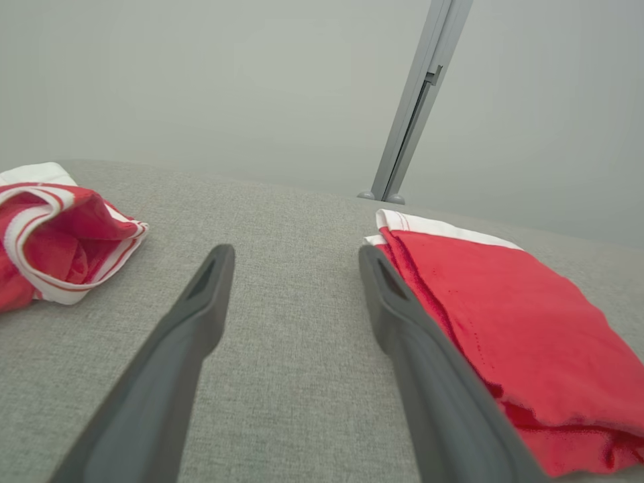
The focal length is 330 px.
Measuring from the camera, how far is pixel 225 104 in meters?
0.615

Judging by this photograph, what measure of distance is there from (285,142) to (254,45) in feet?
0.591

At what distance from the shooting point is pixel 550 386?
16.5cm

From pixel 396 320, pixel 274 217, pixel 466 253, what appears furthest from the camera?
pixel 274 217

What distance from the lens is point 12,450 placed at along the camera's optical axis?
0.136 m

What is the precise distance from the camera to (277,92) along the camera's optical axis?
1.974ft

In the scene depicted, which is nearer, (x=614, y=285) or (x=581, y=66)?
(x=614, y=285)

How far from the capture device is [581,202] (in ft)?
2.394

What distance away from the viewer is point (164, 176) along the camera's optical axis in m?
0.376

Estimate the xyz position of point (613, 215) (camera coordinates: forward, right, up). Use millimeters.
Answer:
(741, 653, 59)

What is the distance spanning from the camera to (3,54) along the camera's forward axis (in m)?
0.566

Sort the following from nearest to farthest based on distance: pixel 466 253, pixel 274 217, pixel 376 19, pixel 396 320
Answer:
pixel 396 320 → pixel 466 253 → pixel 274 217 → pixel 376 19

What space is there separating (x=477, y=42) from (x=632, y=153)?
0.409m

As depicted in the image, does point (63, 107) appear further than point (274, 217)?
Yes

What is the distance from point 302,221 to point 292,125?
0.370m

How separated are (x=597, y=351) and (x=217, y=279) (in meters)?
0.218

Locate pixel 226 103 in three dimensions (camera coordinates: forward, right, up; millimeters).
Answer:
(613, -182, 264)

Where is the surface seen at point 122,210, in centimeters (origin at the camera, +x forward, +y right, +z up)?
(29.1, -18.2, 2.8)

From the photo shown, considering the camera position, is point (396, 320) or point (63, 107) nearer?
point (396, 320)

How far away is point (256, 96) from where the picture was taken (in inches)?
23.81

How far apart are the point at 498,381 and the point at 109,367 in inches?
7.74

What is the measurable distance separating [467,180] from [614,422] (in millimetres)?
623

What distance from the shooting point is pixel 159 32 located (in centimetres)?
54.5
